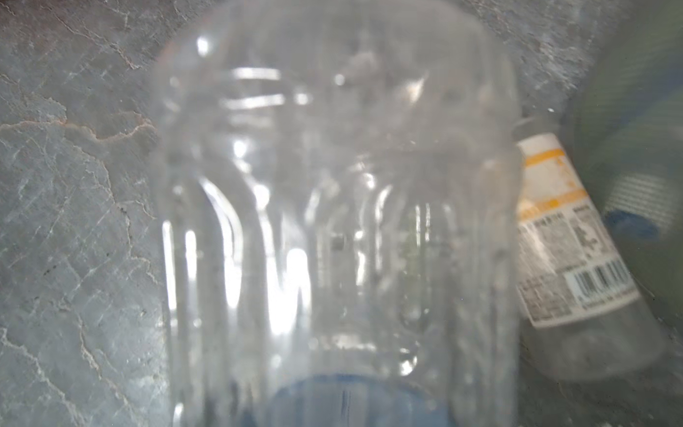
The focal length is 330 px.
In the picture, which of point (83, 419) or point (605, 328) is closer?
point (605, 328)

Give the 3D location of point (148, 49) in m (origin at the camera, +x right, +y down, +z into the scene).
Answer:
(-0.156, -0.125, 0.268)

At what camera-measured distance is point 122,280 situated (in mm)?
223

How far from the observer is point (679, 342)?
7.61 inches

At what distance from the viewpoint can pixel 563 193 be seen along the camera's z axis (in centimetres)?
16.0

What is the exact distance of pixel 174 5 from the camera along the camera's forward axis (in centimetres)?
27.8

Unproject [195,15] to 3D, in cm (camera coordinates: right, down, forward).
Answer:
(-12.1, -15.4, 27.4)

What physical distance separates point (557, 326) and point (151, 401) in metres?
0.228

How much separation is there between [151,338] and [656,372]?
0.999 ft

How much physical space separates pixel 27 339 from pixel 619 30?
0.465 m

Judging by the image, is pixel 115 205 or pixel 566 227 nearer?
pixel 566 227

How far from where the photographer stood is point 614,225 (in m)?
0.183

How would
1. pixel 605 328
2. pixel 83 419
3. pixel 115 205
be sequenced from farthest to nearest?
pixel 115 205 > pixel 83 419 > pixel 605 328

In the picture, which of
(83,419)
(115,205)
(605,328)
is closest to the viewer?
(605,328)

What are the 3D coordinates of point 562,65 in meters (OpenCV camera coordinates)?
(0.166, -0.104, 0.242)

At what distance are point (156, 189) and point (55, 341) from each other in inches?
4.24

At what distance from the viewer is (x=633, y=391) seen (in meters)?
0.189

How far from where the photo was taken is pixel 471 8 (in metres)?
0.259

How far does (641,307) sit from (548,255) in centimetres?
4.3

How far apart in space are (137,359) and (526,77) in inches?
12.65

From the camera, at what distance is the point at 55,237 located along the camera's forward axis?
0.766 ft

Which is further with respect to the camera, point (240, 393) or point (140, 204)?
point (140, 204)

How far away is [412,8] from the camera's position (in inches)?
10.30
